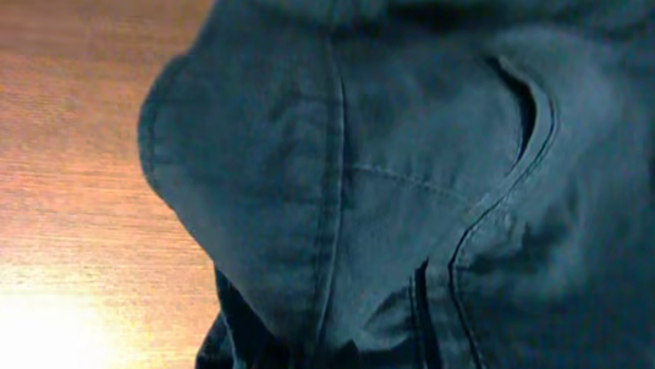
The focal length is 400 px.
### The point at (x=89, y=332) — depth?
It's 0.230 metres away.

### The point at (x=598, y=258) is how far from the camera?
The camera is 0.264 metres from the point at (x=598, y=258).

### What depth would a depth sensor at the camera report for the point at (x=221, y=130)?
Looks like 0.215 metres.

### How far does the point at (x=197, y=4) lie from the point of view of this shot?
Roughly 0.228 metres from the viewpoint.

### What depth would a depth sensor at the camera report for the point at (x=411, y=40)?
I'd estimate 0.246 metres.

### Find the distance between the point at (x=306, y=26) and the camera.
It's about 0.240 metres away.

